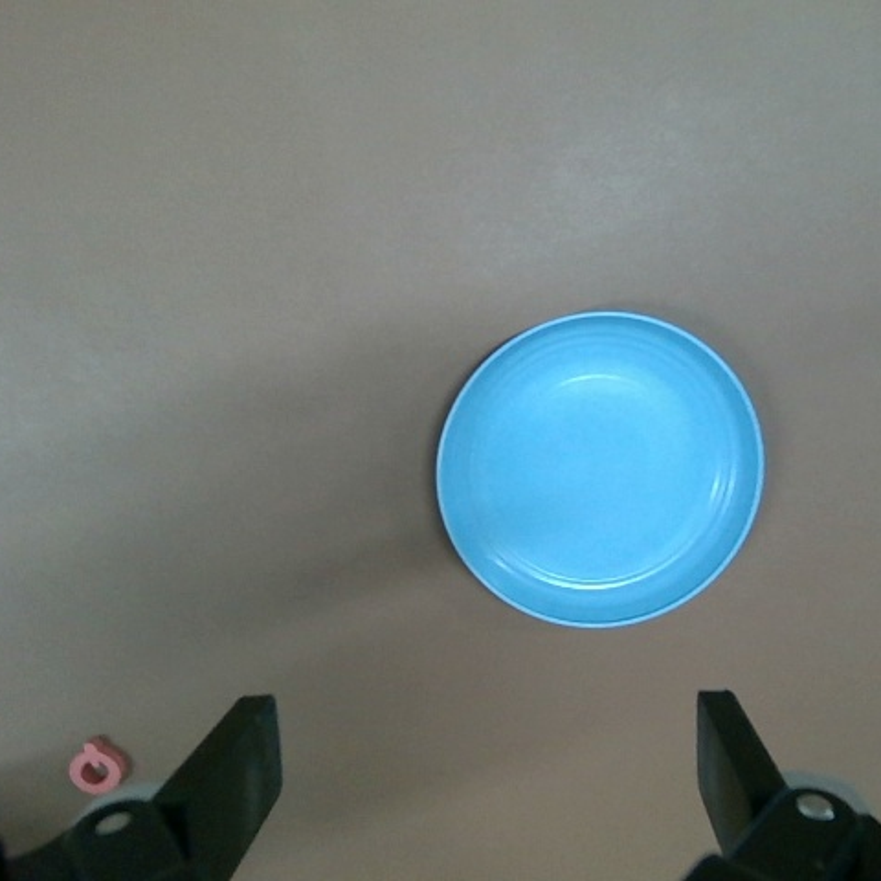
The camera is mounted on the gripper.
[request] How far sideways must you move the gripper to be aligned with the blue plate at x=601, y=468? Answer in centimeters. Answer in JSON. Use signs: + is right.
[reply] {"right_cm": 5.4}
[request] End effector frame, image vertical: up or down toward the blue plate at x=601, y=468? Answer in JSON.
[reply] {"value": "up"}
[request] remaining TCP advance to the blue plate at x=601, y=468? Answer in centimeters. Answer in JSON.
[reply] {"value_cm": 28.5}
